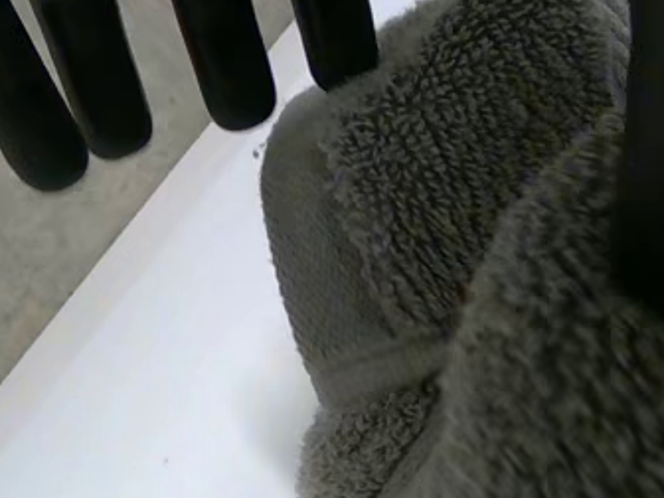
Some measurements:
Input: depth check: the spot at <129, 0> beyond the spot at <248, 414>? Reply YES or NO.
Output: YES
Input: Give me the difference in range between the spot at <70, 204> and the spot at <216, 170>, the first being farther. Answer in inches. Just the number.
Output: 3.3
Input: Depth estimate for the spot at <58, 390>, please. Answer in inches. Just the number.
Output: 18.3
Input: Depth reading at the spot at <119, 400>, in inches? Just the number.
Output: 14.6
Input: The spot at <216, 170> from the spot at <119, 400>, distance, in inches? Just the number.
Output: 8.6
Input: Find the distance between the spot at <40, 344> and the camera. Answer in inches. Just the number.
Output: 23.4
Input: Can you estimate how far the spot at <58, 390> is from the spot at <70, 204>, in inches? Just the number.
Output: 8.3
Input: What's the spatial distance between the spot at <248, 414> and the spot at <40, 344>, in inches? Just the number.
Output: 15.1
